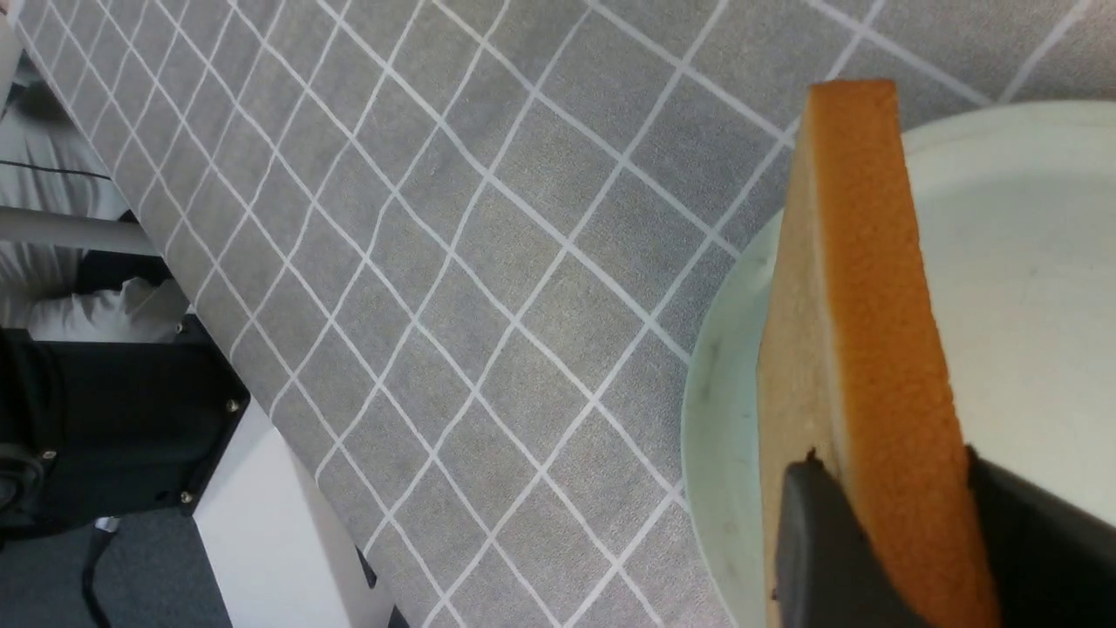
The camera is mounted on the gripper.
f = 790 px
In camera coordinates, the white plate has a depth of 22.3 cm.
